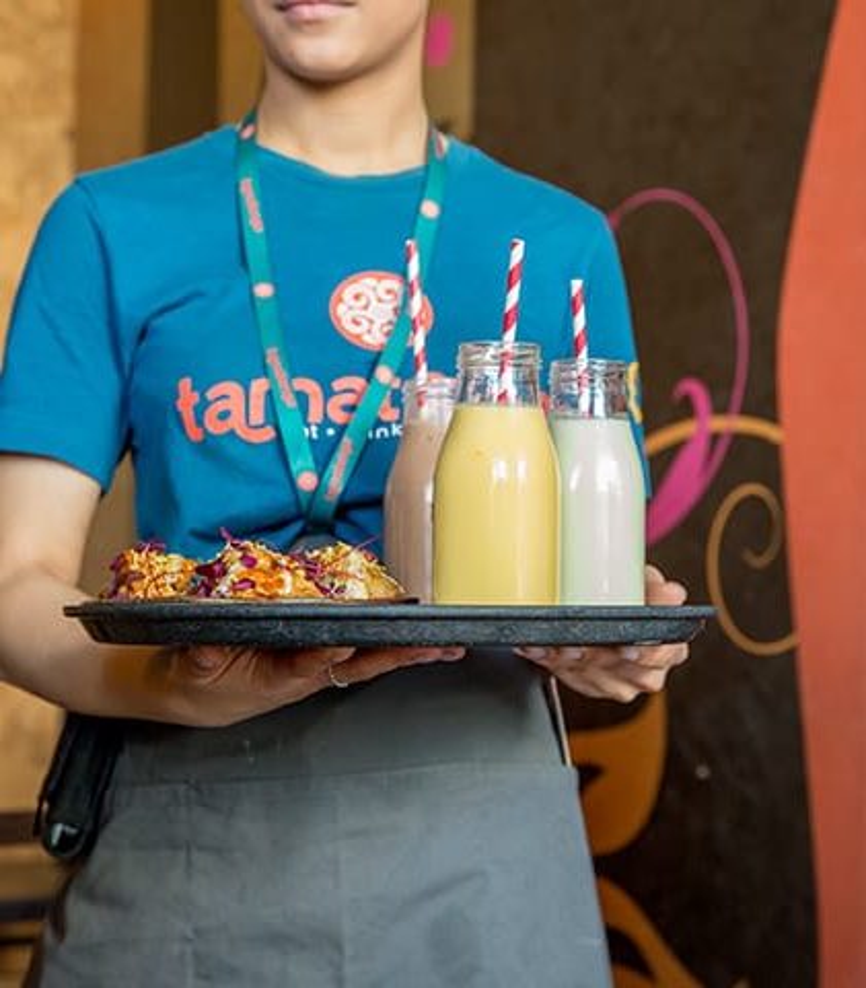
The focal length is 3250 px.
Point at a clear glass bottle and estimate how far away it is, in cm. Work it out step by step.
Pixel: (496, 486)
Edge pixels: (496, 604), (498, 344)
Size in the image = √((498 - 496)² + (604 - 344)²) = 260 px
Physical size ≈ 14.8 cm
Distance = focal length · physical size / size in the image = 3250 · 14.8 / 260 = 185.0 cm
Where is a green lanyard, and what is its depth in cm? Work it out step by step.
Pixel: (274, 338)
Edge pixels: (254, 112), (323, 527)
Size in the image = √((323 - 254)² + (527 - 112)²) = 421 px
Physical size ≈ 26.1 cm
Distance = focal length · physical size / size in the image = 3250 · 26.1 / 421 = 201.5 cm
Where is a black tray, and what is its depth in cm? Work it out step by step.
Pixel: (379, 620)
Edge pixels: (70, 614), (706, 620)
Size in the image = √((706 - 70)² + (620 - 614)²) = 636 px
Physical size ≈ 34.2 cm
Distance = focal length · physical size / size in the image = 3250 · 34.2 / 636 = 174.8 cm
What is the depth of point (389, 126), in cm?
212.1
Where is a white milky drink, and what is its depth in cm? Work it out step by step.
Pixel: (597, 486)
Edge pixels: (591, 361), (607, 604)
Size in the image = √((607 - 591)² + (604 - 361)²) = 244 px
Physical size ≈ 14.2 cm
Distance = focal length · physical size / size in the image = 3250 · 14.2 / 244 = 189.1 cm
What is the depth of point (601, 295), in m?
2.143
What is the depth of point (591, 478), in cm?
190.2
